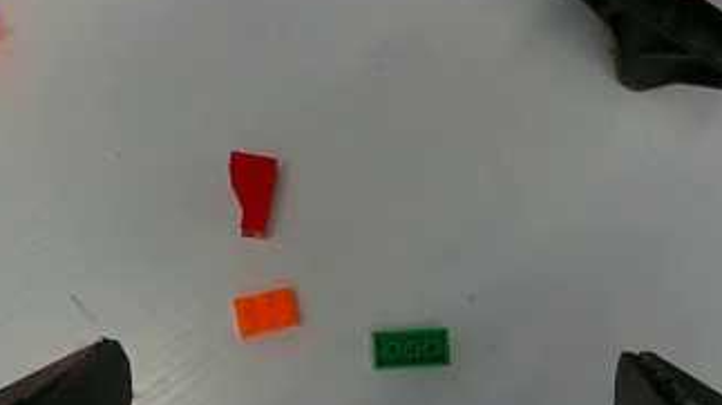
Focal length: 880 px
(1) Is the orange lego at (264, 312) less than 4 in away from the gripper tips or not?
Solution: No
